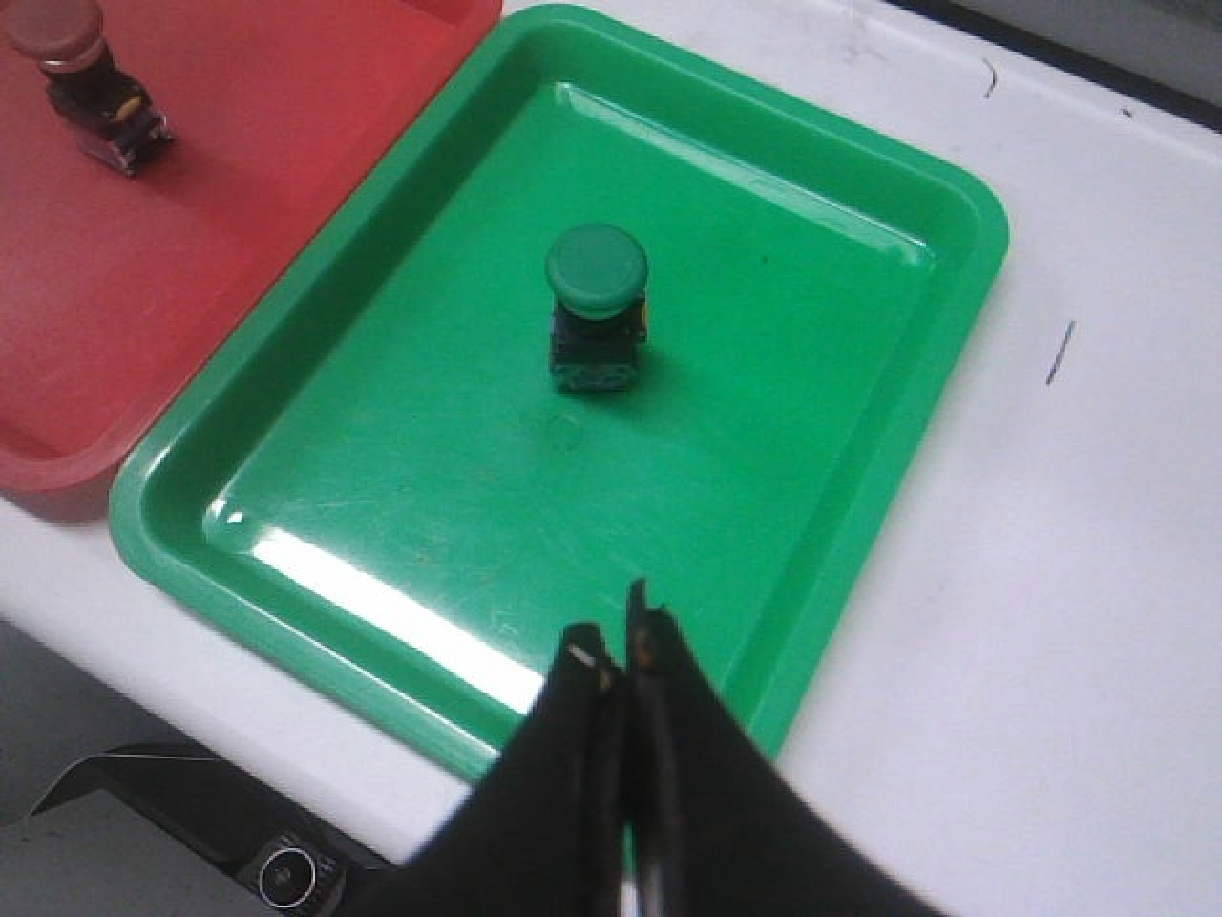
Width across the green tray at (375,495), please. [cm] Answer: 25.6 cm
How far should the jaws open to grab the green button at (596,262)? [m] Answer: 0.037 m
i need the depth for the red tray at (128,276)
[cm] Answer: 41.2 cm
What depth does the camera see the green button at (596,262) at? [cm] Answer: 33.8 cm
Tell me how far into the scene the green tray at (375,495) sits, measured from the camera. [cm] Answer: 37.4 cm
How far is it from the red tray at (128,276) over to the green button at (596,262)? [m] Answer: 0.217 m
